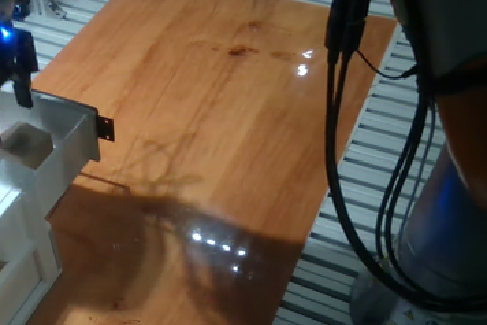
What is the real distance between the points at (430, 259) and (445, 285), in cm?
3.2
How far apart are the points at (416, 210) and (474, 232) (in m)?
0.063
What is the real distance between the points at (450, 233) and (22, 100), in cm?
55.6
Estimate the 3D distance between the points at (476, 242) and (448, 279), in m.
0.048
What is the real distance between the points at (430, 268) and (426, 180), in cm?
9.7
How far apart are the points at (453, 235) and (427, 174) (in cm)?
7.4
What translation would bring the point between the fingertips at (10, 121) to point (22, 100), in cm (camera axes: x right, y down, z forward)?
1.3, -3.0, 1.3
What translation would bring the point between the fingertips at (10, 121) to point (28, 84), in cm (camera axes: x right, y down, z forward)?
2.4, -4.9, -0.3
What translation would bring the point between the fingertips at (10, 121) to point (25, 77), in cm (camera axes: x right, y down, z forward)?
2.5, -5.4, -2.2
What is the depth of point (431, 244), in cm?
67.5
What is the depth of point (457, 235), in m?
0.662
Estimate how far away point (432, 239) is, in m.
0.674
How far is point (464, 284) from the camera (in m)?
0.660
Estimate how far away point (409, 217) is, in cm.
70.3
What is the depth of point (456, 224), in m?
0.665
